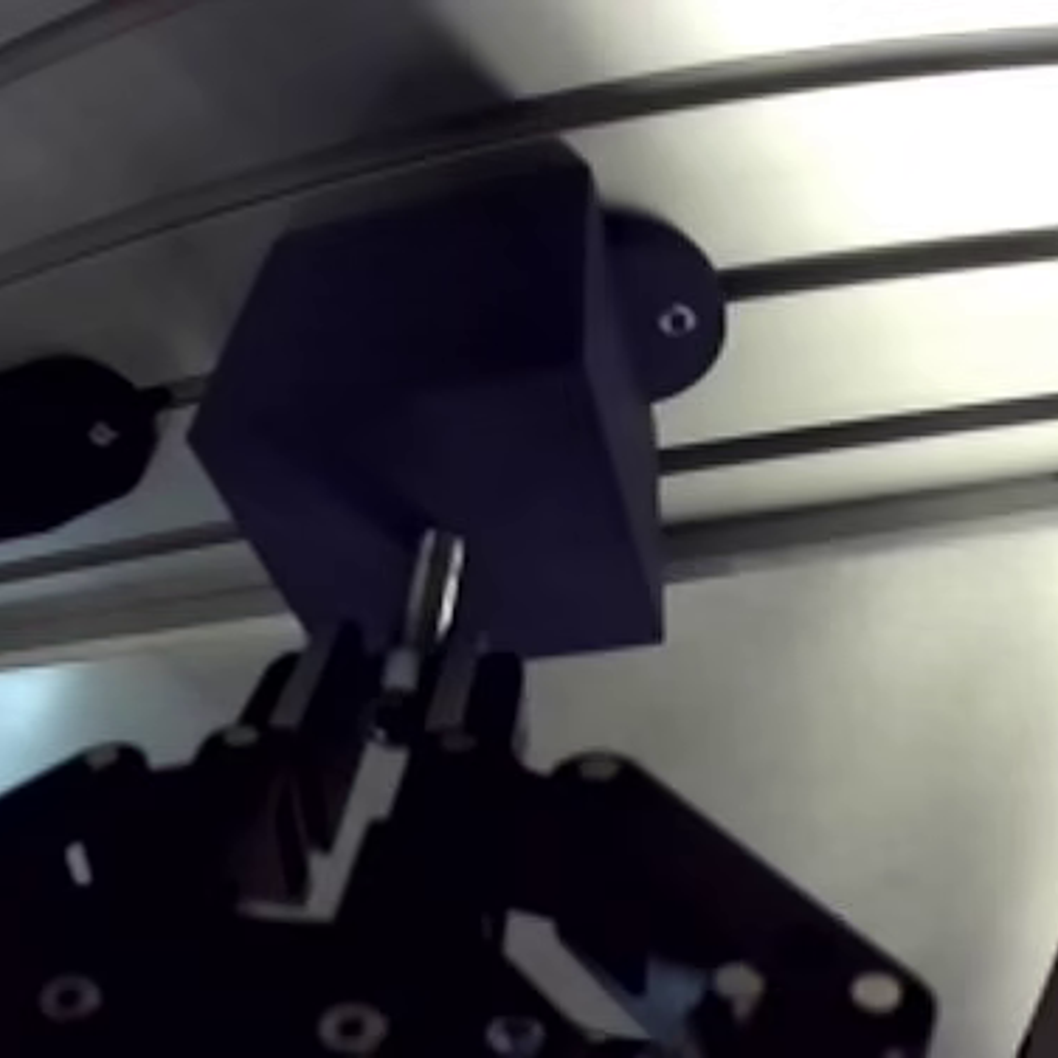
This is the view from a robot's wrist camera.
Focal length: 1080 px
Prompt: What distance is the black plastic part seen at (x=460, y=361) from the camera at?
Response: 17.9 cm

